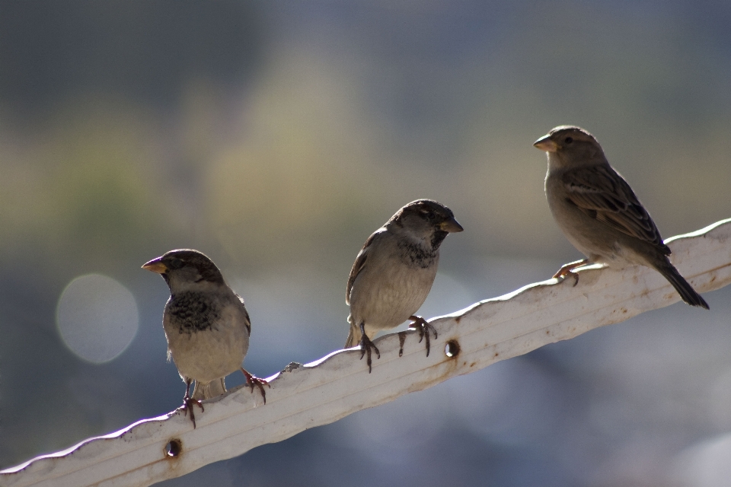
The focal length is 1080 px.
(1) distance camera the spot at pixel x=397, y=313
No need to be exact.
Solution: 0.57 m
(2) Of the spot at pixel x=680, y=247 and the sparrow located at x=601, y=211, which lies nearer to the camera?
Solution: the spot at pixel x=680, y=247
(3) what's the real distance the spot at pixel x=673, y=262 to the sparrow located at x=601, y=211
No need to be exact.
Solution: 0.10 m
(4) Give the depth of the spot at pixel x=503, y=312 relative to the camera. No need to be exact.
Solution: 0.46 m
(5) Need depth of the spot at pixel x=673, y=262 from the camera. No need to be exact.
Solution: 0.51 m
